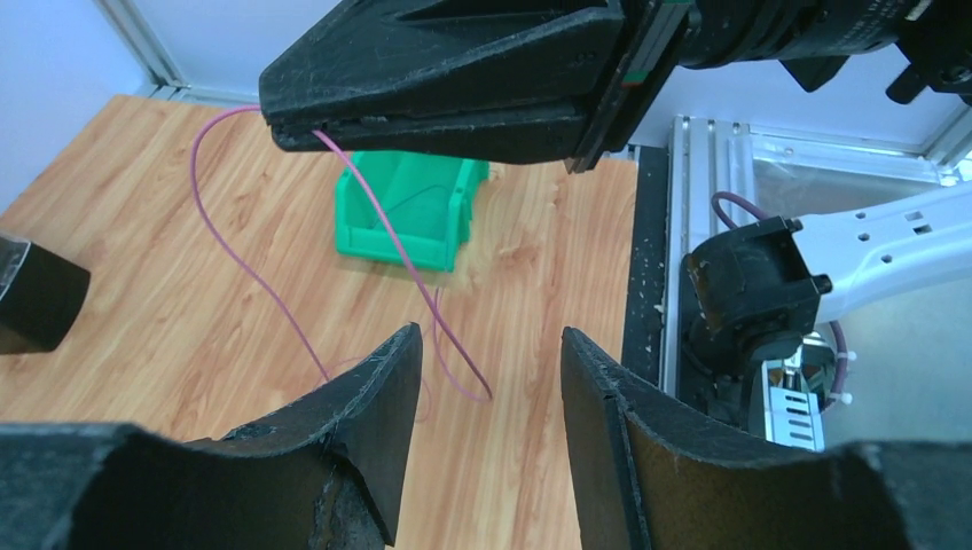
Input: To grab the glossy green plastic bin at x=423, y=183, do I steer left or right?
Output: Left
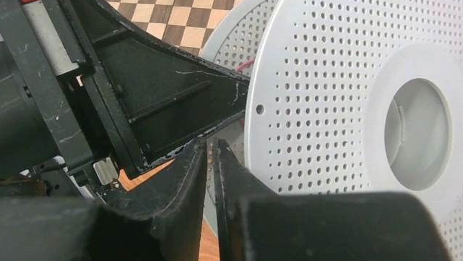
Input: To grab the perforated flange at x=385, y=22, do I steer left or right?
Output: Right
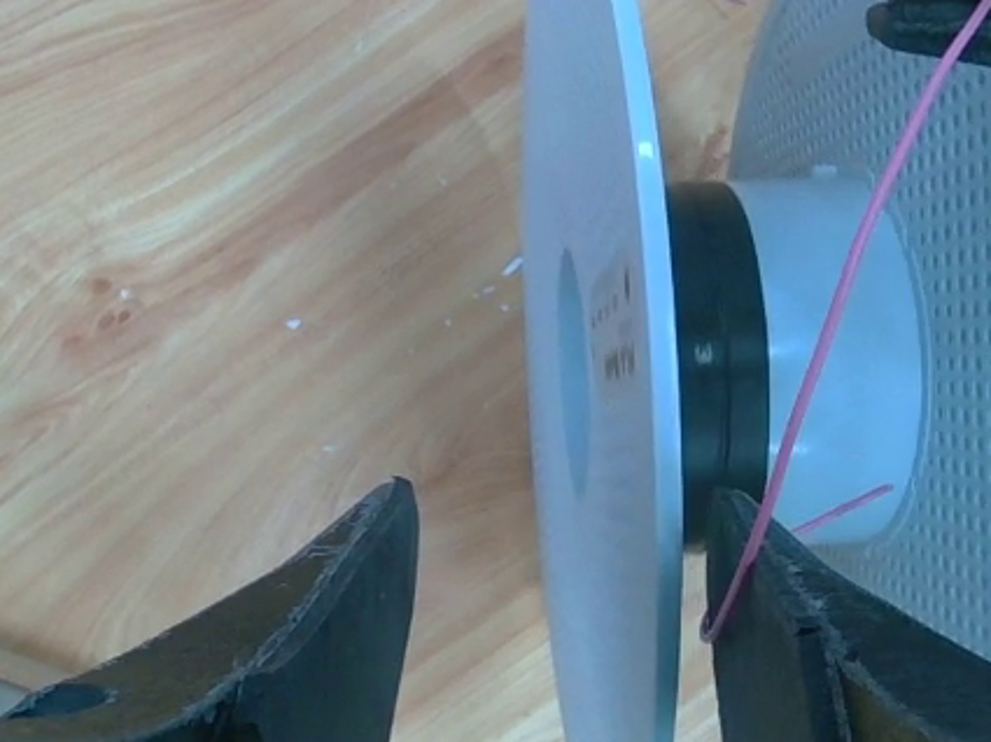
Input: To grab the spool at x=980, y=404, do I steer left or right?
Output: Right
